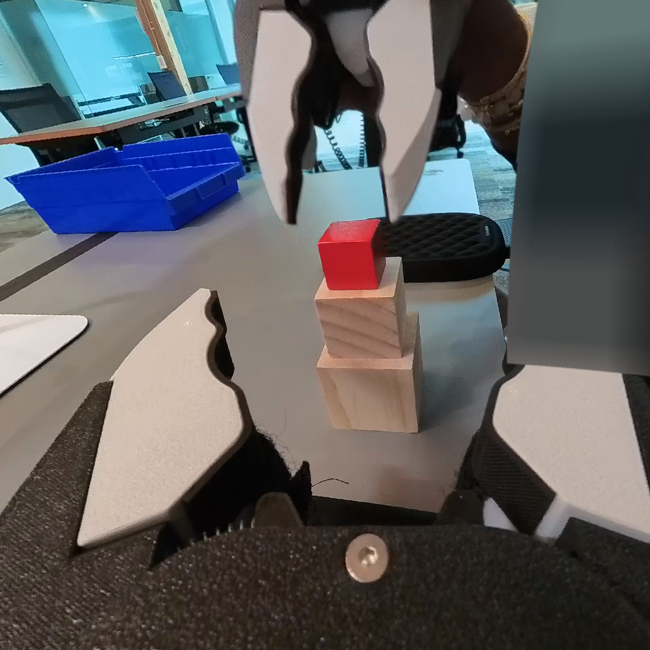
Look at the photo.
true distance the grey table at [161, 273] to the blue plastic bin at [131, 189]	18.3 cm
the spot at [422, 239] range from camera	35.9 cm
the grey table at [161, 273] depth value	46.5 cm
